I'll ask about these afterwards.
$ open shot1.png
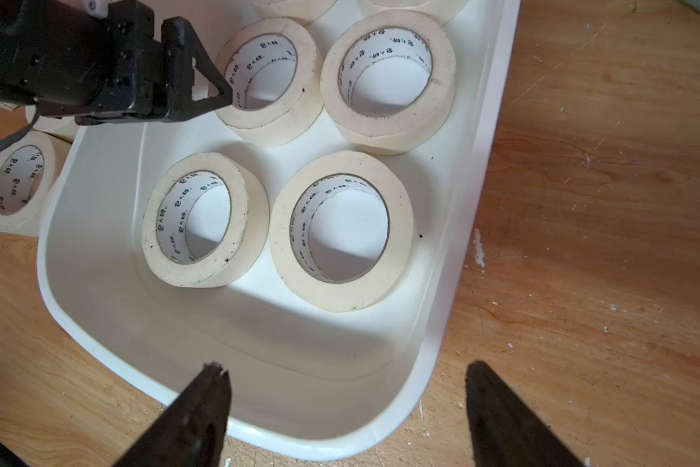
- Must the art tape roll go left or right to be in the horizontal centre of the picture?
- right
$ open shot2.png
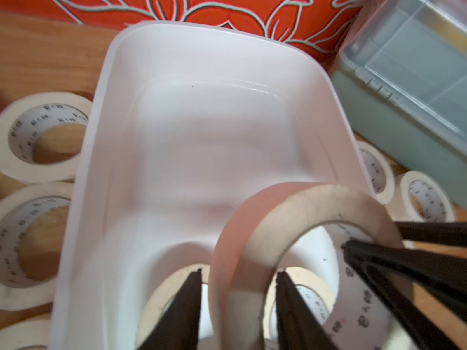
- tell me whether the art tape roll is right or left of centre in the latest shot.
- left
